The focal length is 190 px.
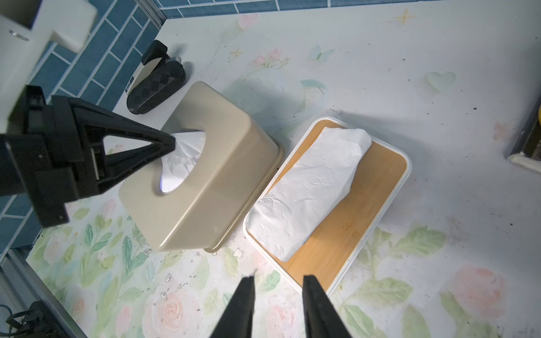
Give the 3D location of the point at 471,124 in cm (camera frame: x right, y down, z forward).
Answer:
(26.3, -6.2, 25.1)

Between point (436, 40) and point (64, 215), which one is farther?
point (436, 40)

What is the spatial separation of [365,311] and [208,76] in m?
0.506

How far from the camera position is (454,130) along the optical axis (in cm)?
25.5

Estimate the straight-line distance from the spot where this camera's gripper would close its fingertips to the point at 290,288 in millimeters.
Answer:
183

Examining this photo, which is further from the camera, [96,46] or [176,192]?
[96,46]

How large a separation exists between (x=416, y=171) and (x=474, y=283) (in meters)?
0.126

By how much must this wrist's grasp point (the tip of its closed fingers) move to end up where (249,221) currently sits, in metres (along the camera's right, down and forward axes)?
(-0.021, -0.011, 0.075)

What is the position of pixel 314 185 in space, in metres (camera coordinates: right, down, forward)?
(0.039, 0.010, 0.177)

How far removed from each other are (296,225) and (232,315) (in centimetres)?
10.1

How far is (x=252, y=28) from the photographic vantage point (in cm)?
46.0

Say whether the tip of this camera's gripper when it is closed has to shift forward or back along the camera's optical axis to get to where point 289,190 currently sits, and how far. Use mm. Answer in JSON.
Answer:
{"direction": "forward", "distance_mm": 86}

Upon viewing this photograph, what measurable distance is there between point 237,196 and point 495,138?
337 millimetres

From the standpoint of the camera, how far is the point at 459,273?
208mm

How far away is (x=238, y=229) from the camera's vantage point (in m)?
0.303

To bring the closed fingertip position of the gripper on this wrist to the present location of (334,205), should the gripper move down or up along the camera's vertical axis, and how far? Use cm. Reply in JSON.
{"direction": "up", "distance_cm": 2.5}

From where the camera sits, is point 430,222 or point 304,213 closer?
point 304,213

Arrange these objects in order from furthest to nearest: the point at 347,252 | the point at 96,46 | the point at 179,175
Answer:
the point at 96,46
the point at 179,175
the point at 347,252

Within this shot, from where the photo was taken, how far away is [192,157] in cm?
22.4

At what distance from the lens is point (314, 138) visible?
0.246 meters

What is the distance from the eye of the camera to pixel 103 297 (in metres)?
0.345

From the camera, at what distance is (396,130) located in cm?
27.8

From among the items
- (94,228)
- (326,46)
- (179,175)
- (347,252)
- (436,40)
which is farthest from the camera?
(94,228)

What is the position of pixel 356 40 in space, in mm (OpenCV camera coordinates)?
(156, -232, 353)

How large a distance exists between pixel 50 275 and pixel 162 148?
47.6 cm

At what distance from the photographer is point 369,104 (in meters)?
0.305

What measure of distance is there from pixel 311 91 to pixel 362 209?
22.9 centimetres
